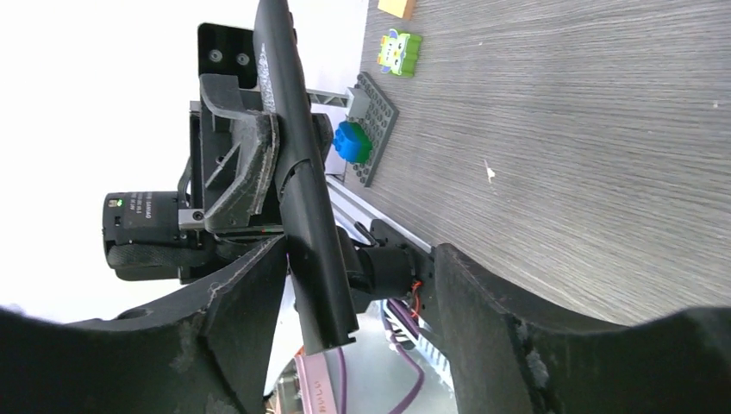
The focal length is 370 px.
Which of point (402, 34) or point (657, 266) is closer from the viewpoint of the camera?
point (657, 266)

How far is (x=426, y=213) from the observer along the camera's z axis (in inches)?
17.23

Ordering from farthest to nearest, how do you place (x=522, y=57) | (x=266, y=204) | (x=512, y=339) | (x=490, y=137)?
1. (x=490, y=137)
2. (x=522, y=57)
3. (x=266, y=204)
4. (x=512, y=339)

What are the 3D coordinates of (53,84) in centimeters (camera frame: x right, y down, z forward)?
(-41.5, -16.4, 48.7)

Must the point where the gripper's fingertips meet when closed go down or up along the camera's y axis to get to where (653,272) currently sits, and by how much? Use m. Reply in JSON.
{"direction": "down", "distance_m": 0.024}

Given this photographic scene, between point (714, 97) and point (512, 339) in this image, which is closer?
point (512, 339)

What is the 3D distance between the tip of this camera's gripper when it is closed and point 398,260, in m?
0.284

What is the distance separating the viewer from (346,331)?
114 mm

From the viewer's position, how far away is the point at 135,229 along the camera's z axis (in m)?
0.254

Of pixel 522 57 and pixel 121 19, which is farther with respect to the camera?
pixel 121 19

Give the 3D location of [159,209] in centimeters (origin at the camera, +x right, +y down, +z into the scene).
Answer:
(-14.8, 0.1, 26.3)

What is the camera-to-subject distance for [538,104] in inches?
11.97

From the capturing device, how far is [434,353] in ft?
1.371

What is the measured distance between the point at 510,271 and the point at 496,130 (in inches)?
5.06

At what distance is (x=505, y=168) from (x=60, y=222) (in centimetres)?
61.6

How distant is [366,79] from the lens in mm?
554

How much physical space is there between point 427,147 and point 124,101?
1.423ft

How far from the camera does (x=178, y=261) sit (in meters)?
0.278

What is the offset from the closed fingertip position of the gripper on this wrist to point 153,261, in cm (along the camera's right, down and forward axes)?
(-15.2, 2.2, 11.9)

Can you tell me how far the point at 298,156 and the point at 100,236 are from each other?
0.590 m

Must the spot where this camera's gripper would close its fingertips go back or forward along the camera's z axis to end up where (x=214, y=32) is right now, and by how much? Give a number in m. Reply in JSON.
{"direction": "forward", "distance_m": 0.097}

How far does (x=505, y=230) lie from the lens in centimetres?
33.4

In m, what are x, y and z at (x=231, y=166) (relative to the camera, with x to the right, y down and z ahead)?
(-0.068, -0.021, 0.186)

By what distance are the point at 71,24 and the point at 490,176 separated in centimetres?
55.2

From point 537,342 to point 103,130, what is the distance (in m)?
0.632

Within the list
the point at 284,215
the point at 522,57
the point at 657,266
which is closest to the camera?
the point at 284,215

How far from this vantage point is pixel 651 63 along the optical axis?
232mm
